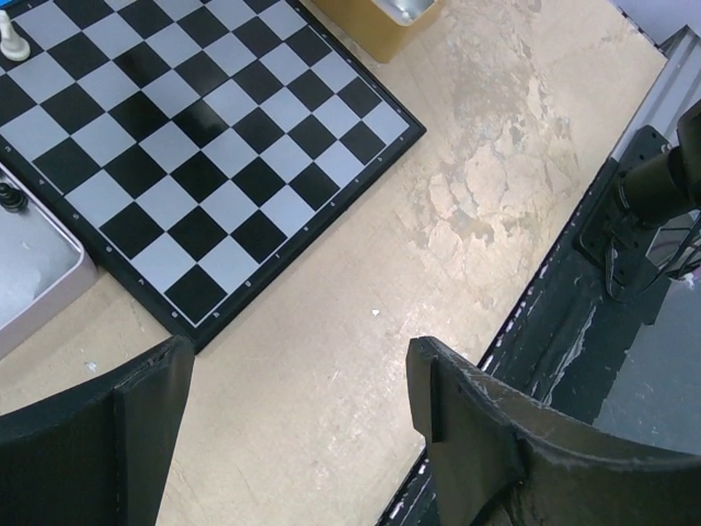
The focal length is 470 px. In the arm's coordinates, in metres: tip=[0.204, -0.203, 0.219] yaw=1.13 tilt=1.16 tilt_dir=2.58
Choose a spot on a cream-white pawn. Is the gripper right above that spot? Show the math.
Cream-white pawn: at (14, 46)
Spot straight below the gripper: (238, 388)
Gap right in the picture ≈ -0.174 m
Gap up in the picture ≈ 0.226 m
Picture right, in the arm's axes = (cos(yaw), sin(yaw)) = (cos(1.13), sin(1.13)) = (0.427, 0.904)
Picture up, in the arm's axes = (-sin(yaw), cos(yaw)) = (-0.904, 0.427)
Move = gap right × picture right + gap up × picture up = -0.174 × (0.427, 0.904) + 0.226 × (-0.904, 0.427) = (-0.279, -0.061) m
Goal = tip + move = (0.204, -0.203) + (-0.279, -0.061) = (-0.075, -0.264) m
Distance to move = √((-0.279)² + (-0.061)²) = 0.286 m
Lined up (within 0.02 m)? 0.286 ≥ 0.02, so no
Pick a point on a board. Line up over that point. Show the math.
Board: at (192, 121)
Spot straight below the gripper: (238, 388)
Gap right in the picture ≈ -0.051 m
Gap up in the picture ≈ 0.197 m
Picture right, in the arm's axes = (cos(yaw), sin(yaw)) = (cos(1.13), sin(1.13)) = (0.427, 0.904)
Picture up, in the arm's axes = (-sin(yaw), cos(yaw)) = (-0.904, 0.427)
Move = gap right × picture right + gap up × picture up = -0.051 × (0.427, 0.904) + 0.197 × (-0.904, 0.427) = (-0.200, 0.038) m
Goal = tip + move = (0.204, -0.203) + (-0.200, 0.038) = (0.004, -0.165) m
Distance to move = √((-0.200)² + 0.038²) = 0.204 m
Lined up to begin with (within 0.02 m)? 0.204 ≥ 0.02, so no
